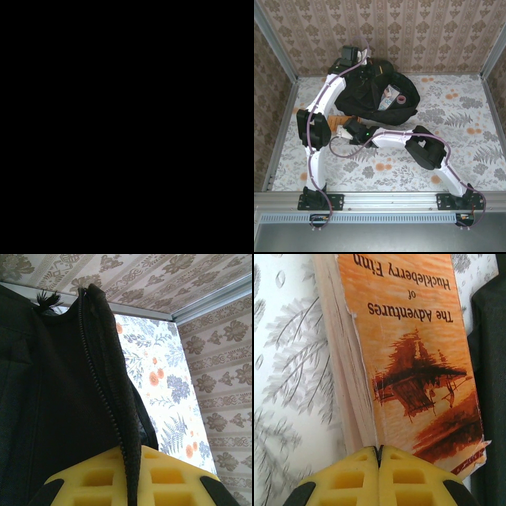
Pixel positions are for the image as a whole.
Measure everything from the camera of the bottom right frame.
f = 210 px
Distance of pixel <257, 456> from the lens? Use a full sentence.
Pixel <257, 456> is at a depth of 9.4 centimetres.
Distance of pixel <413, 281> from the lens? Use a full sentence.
Pixel <413, 281> is at a depth of 12.4 centimetres.
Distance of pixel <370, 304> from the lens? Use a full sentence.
Pixel <370, 304> is at a depth of 10.4 centimetres.
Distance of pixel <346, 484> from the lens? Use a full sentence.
Pixel <346, 484> is at a depth of 7.2 centimetres.
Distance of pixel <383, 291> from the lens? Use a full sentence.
Pixel <383, 291> is at a depth of 11.0 centimetres.
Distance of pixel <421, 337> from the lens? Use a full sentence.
Pixel <421, 337> is at a depth of 12.3 centimetres.
